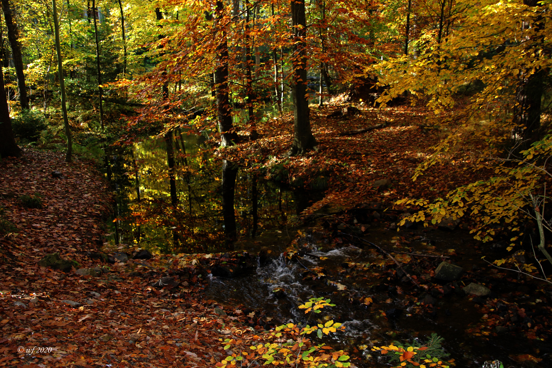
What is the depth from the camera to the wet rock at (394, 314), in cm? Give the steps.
Opposite edges: (385, 314), (402, 311)
True size across the view ≈ 28.0 cm
Apparent size = √((402 - 385)² + (314 - 311)²) = 17 px
Focal length ≈ 310 px
Depth = focal length × true size / apparent size = 310 × 28.0 / 17 = 510.6 cm
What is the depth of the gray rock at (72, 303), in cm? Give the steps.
Opposite edges: (62, 300), (80, 305)
True size across the view ≈ 26.8 cm
Apparent size = √((80 - 62)² + (305 - 300)²) = 19 px
Depth = focal length × true size / apparent size = 310 × 26.8 / 19 = 437.3 cm
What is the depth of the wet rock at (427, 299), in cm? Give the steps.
Opposite edges: (419, 296), (435, 304)
True size across the view ≈ 31.8 cm
Apparent size = √((435 - 419)² + (304 - 296)²) = 18 px
Depth = focal length × true size / apparent size = 310 × 31.8 / 18 = 547.7 cm
